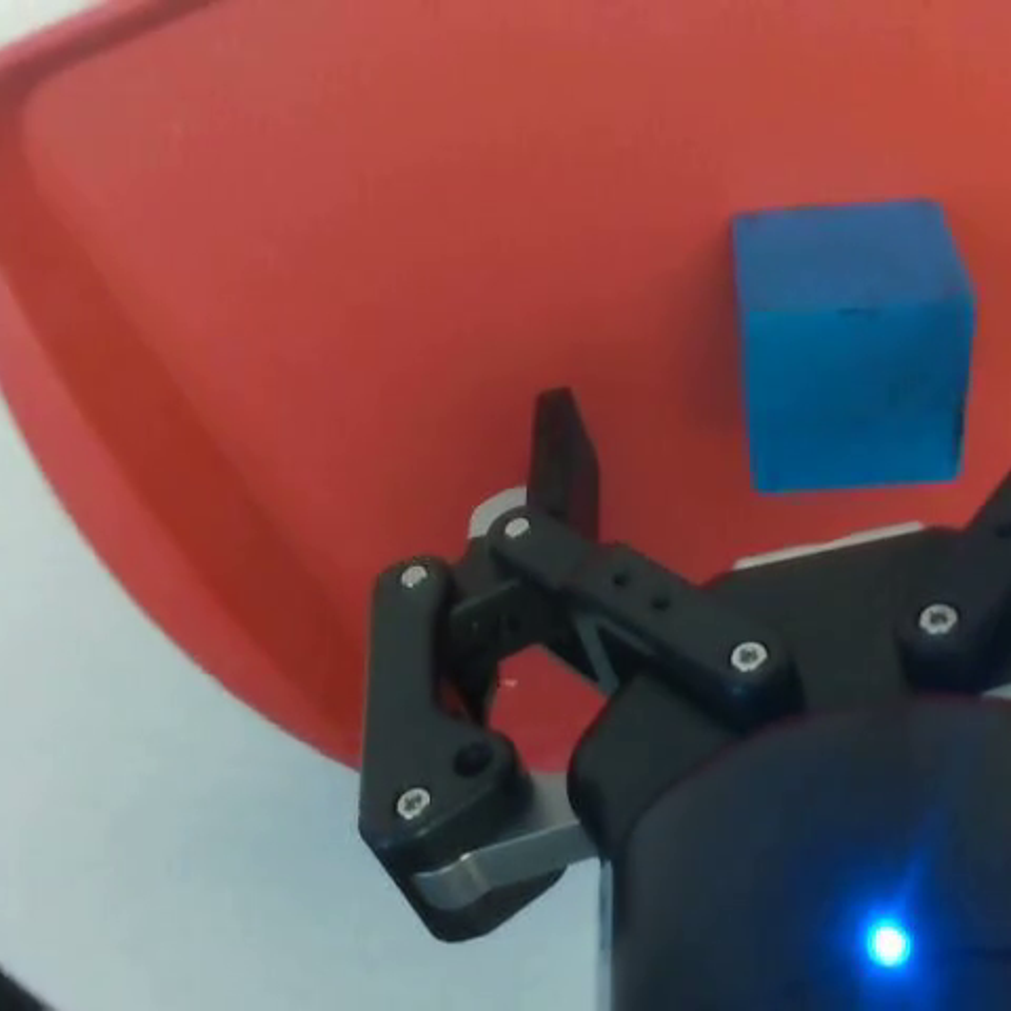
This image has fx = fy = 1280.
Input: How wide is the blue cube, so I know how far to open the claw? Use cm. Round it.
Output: It measures about 4 cm.
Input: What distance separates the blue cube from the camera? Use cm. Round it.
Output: Its depth is about 26 cm.
